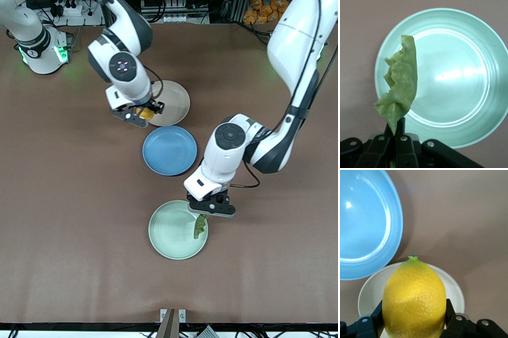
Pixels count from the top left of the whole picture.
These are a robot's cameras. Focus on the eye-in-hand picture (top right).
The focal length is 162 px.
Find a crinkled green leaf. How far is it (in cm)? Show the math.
Pixel: (399, 81)
Edge pixels: (389, 126), (409, 35)
Span in pixels = sqrt((409 - 389)^2 + (126 - 35)^2) = 93 px
Physical span: about 7.4 cm
Distance = focal length * physical span / span in pixels = 162 * 7.4 / 93 = 12.9 cm
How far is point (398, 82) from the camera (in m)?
0.121
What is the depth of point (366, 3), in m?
0.267
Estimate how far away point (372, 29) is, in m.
0.261
